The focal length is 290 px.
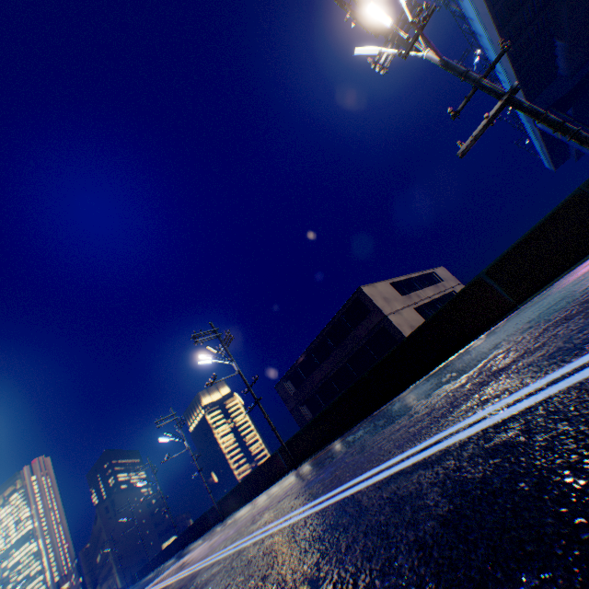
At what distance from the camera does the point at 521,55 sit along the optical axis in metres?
24.9

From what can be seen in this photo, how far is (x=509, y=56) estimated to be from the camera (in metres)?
23.8

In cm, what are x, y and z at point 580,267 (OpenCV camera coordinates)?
(628, -60, 647)

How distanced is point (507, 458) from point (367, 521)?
997 mm

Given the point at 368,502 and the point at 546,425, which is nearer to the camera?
the point at 546,425

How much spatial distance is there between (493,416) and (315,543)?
5.23 feet

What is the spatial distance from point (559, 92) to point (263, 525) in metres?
46.5

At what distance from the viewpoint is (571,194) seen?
7.00 metres

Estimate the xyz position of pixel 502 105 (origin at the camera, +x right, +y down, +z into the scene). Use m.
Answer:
(5.30, -4.81, 7.49)

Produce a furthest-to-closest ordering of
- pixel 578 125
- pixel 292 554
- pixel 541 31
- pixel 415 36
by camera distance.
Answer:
1. pixel 578 125
2. pixel 541 31
3. pixel 415 36
4. pixel 292 554

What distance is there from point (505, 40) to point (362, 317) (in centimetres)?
2385

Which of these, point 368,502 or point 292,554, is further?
point 292,554

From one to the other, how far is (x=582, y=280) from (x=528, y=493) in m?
5.22

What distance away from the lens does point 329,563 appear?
169cm

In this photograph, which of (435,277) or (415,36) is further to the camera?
(435,277)

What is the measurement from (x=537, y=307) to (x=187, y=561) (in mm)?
12710

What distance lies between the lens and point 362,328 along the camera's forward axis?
23.6m

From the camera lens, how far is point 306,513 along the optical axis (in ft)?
11.0

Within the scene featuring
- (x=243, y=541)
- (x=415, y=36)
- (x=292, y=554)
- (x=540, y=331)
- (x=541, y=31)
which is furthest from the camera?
(x=541, y=31)

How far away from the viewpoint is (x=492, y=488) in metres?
1.23

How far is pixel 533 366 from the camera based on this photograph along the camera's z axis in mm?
2346

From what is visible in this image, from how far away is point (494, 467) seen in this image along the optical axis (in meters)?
1.37

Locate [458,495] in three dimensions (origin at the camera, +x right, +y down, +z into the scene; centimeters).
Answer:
(76, 93, 137)
